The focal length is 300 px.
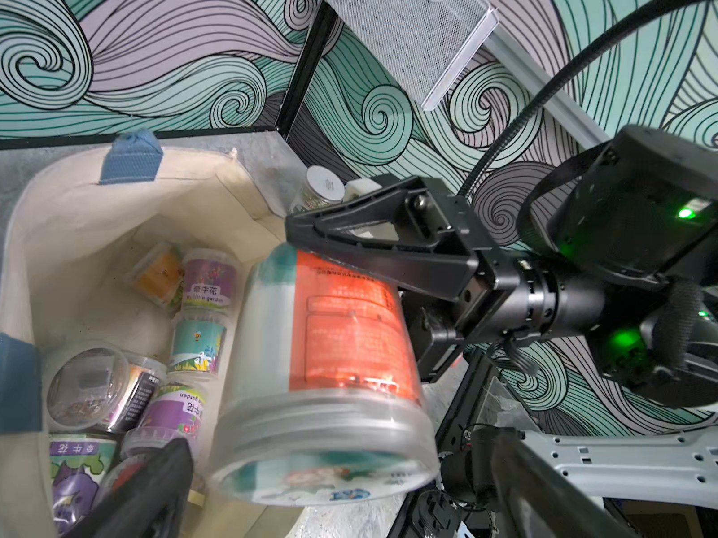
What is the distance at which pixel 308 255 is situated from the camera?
0.435 ft

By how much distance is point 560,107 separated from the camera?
1.626ft

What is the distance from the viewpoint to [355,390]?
0.098 metres

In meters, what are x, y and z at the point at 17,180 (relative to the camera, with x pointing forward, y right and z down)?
(0.371, -0.449, -0.109)

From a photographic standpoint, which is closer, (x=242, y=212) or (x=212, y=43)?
(x=242, y=212)

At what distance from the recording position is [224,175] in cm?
26.4

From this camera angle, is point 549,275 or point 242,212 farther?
point 242,212

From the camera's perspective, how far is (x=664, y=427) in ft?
1.956

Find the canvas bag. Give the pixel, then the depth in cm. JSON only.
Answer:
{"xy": [70, 224], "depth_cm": 19.5}

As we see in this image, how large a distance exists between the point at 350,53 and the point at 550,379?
2.605 feet

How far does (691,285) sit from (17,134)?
2.407 ft

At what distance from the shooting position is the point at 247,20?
1.801 feet

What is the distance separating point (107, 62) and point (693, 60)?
818 mm

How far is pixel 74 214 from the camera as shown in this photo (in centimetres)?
19.1

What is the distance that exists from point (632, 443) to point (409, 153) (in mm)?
567

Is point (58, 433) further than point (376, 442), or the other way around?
point (58, 433)

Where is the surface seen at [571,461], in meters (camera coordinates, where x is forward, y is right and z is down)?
(0.359, 0.244, 0.208)

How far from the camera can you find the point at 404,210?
6.37 inches
